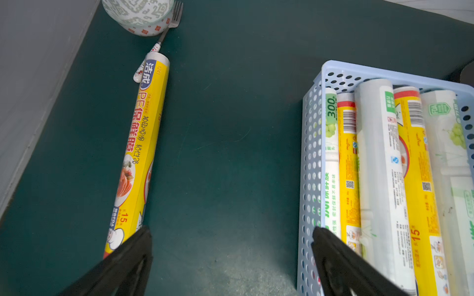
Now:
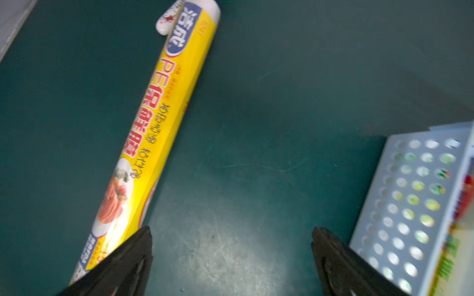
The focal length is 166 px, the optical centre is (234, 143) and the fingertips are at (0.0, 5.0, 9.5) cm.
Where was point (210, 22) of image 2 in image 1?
[163, 66]
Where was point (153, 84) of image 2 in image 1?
[136, 107]
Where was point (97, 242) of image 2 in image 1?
[119, 209]
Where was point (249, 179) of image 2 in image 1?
[215, 153]
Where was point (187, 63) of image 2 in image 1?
[153, 91]
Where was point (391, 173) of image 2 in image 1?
[306, 118]
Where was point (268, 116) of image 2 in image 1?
[217, 109]
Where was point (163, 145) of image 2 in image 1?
[149, 141]
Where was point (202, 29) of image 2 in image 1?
[158, 70]
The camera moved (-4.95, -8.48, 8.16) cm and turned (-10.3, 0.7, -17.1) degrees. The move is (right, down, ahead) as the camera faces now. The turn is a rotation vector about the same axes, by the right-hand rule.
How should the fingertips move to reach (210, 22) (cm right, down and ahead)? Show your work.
Match in image 1: (163, 66)
Lens distortion: small, but non-square pixels can throw off triangulation
Depth ≈ 16.5 cm
Right of the camera ≈ -2.4 cm
Down from the camera ≈ -11.2 cm
From the fingertips = (right, down, depth) - fingertips = (-2.4, -11.2, 16.5) - (0.0, 5.0, 9.5) = (-2.4, -16.2, 7.0) cm
If I closed now, would that point be between the fingertips? no
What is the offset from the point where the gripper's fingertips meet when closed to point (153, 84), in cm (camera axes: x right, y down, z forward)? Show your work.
Match in image 1: (136, 107)
Lens distortion: small
Without the rotation = (136, 107) rotated by (10.3, -0.7, 17.1) degrees = (147, 43)
Disparity in y = 43 - 84 = -41 px
Pixels from centre = 43 - 143 = -100 px
Depth = (focal length * move down - pixels from centre * move ahead) / disparity = (166 * (-8.48) - (-100) * 8.16) / (-41) = (-1407.68 - (-816)) / (-41) = -591.68 / (-41) = 14.4 cm
Right of the camera ≈ -7.1 cm
Down from the camera ≈ -4.8 cm
From the fingertips = (right, down, depth) - fingertips = (-7.1, -4.8, 14.4) - (0.0, 5.0, 9.5) = (-7.1, -9.8, 4.9) cm
If I closed now, would that point be between the fingertips? no
